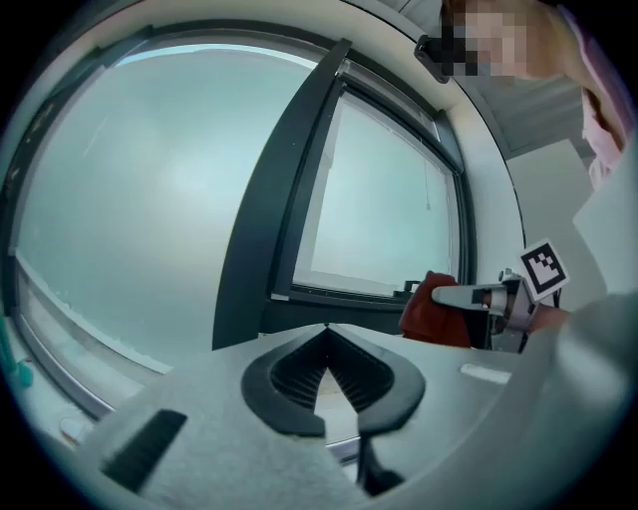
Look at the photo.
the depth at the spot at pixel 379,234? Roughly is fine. Approximately 47 cm
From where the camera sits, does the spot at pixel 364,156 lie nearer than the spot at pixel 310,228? No
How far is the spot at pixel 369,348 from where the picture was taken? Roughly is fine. Approximately 7 cm
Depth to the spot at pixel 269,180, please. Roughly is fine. Approximately 25 cm
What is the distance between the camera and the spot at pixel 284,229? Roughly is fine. Approximately 28 cm
